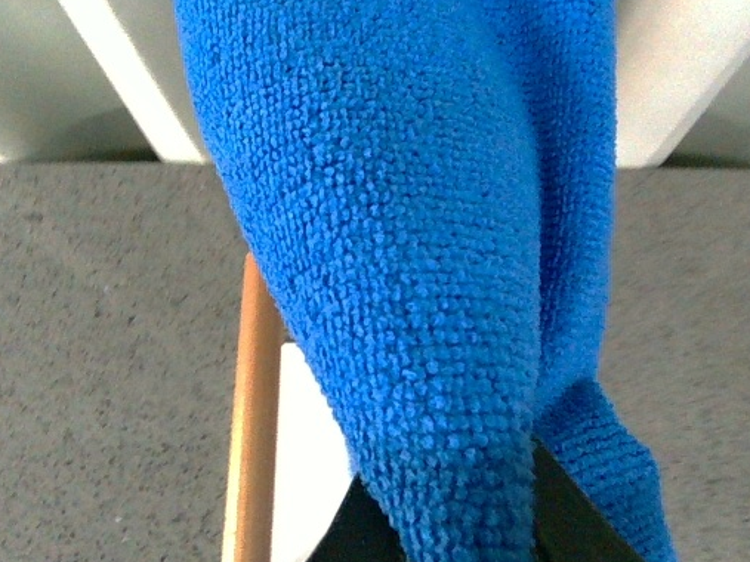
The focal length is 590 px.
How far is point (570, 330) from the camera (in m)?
0.110
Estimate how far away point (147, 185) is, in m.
0.379
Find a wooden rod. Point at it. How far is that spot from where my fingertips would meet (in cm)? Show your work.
Where the fingertips would meet: at (438, 407), depth ≈ 10.2 cm
Wooden rod: at (252, 437), depth ≈ 17.3 cm
Forward = object depth - fingertip depth = 17.3 - 10.2 = 7.1 cm
Right of the fingertips ≈ -4.8 cm
Down from the fingertips ≈ 2.4 cm
Distance = √(forward² + right² + down²) = √(7.1² + (-4.8)² + 2.4²) = 8.9 cm
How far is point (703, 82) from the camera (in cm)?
32.2
